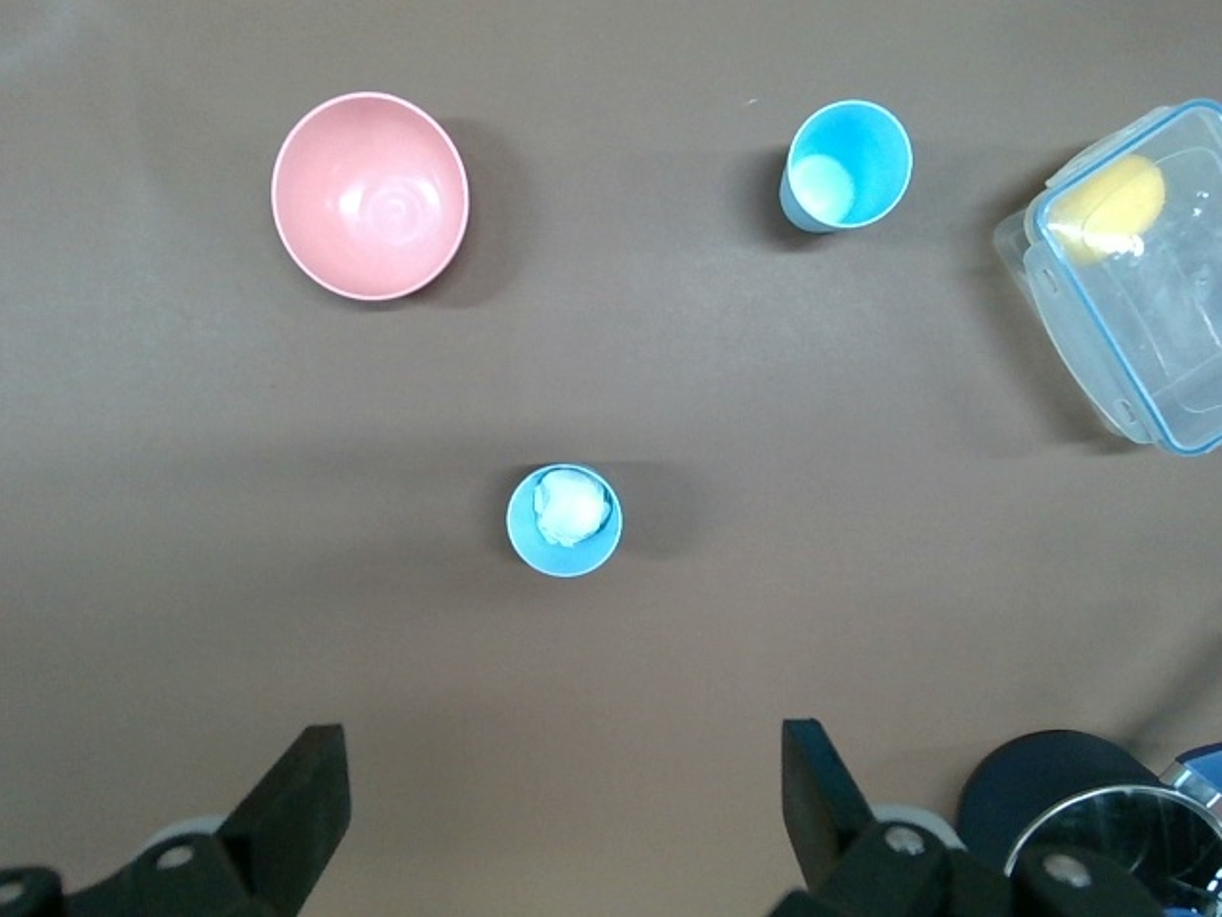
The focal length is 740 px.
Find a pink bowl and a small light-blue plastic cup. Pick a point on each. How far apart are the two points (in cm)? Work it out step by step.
Pink bowl: pixel (371, 199), depth ≈ 53.3 cm
Small light-blue plastic cup: pixel (587, 554), depth ≈ 53.1 cm
Gap across the image ≈ 30.1 cm
Depth gap = 53.3 − 53.1 = 0.2 cm
Total distance = √(gap across the image² + depth gap²) = √(30.1² + 0.2²) = 30.1 cm
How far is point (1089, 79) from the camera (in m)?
0.514
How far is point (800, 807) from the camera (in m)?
0.132
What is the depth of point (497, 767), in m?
0.605
